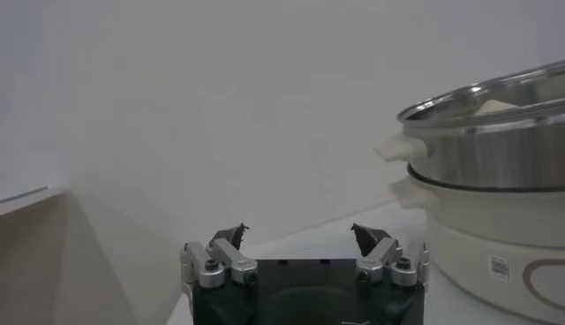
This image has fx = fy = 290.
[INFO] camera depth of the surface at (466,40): 625 millimeters
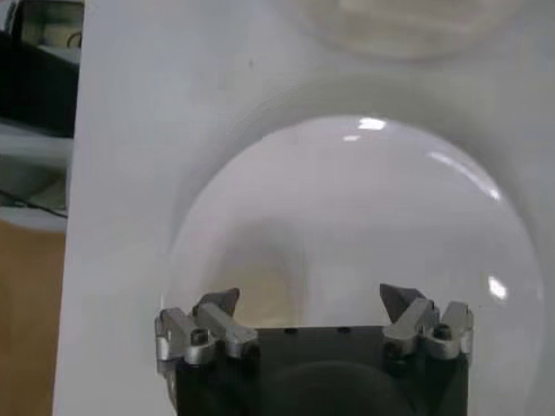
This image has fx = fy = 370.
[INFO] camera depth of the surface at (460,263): 324 millimeters
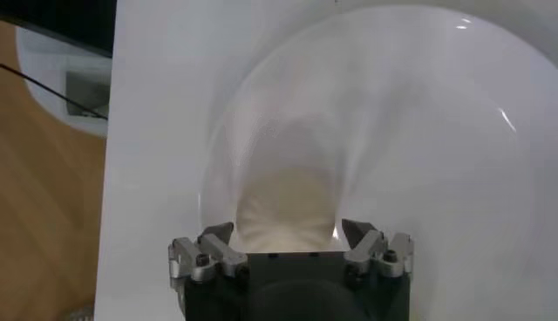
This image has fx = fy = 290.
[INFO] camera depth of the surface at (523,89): 226 millimeters
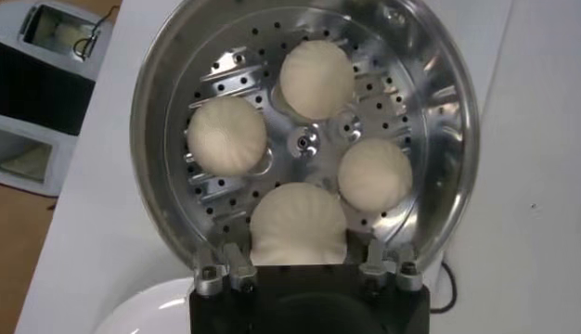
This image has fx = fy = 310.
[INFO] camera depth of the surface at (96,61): 972 millimeters
